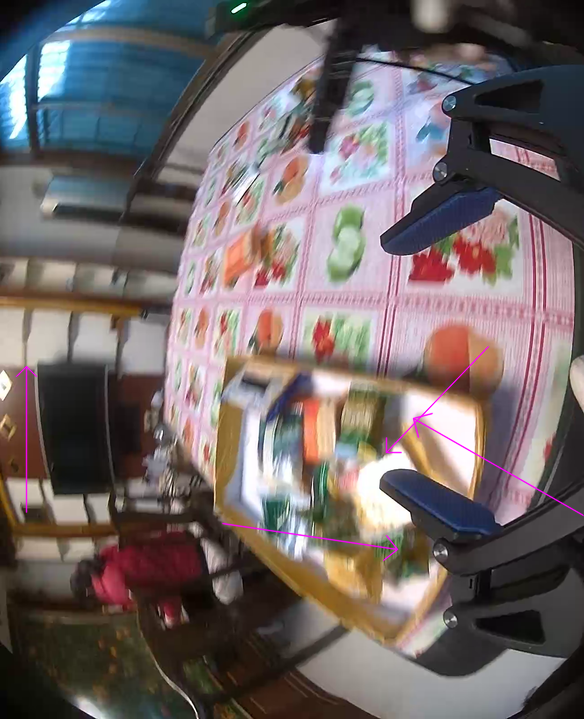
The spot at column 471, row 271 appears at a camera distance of 0.167m.
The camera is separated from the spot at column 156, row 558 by 0.903m.
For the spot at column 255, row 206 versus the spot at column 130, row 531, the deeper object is the spot at column 130, row 531.
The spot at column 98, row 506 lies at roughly 1.895m from the camera.
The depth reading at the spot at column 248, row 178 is 0.420m.
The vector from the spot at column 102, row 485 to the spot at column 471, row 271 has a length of 2.855m.
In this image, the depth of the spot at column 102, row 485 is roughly 1.857m.
